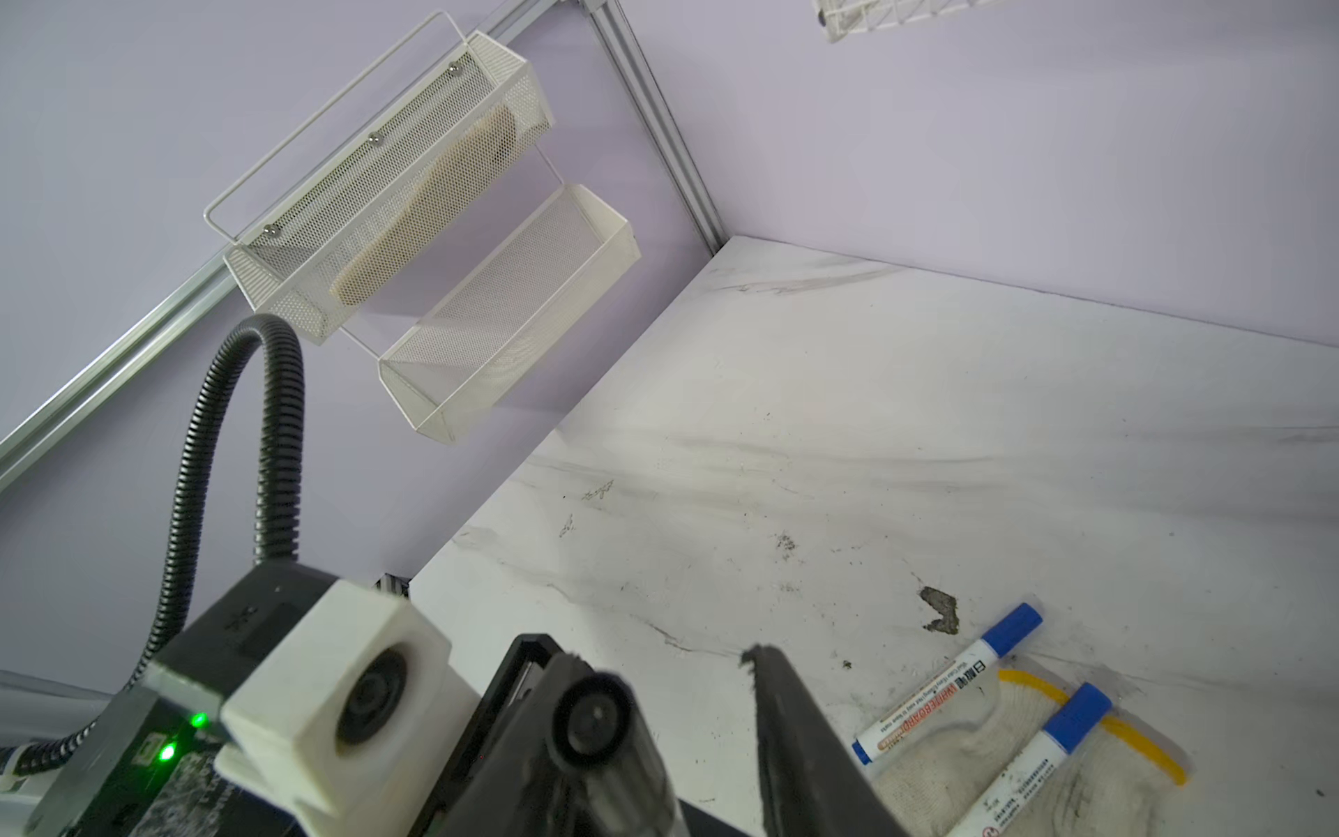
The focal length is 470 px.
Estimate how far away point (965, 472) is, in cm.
36.3
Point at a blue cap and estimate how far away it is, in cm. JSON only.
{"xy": [1081, 713], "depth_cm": 24.5}
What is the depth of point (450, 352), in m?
0.603
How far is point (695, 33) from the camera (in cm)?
52.1
